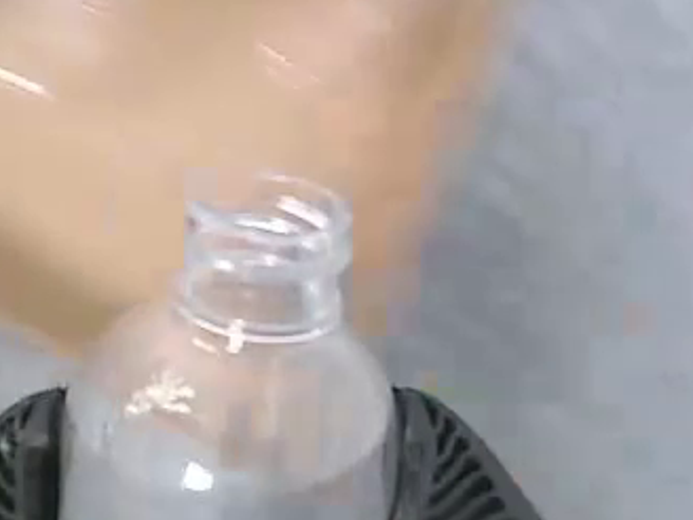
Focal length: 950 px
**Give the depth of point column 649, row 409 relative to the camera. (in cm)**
roughly 32.5 cm

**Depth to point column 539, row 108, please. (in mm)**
roughly 346 mm

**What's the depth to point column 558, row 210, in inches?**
roughly 13.2 in

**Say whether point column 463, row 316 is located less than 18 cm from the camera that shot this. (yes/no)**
no

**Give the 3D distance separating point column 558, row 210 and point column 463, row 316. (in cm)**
roughly 5.2 cm

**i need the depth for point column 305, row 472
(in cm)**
roughly 11.2 cm

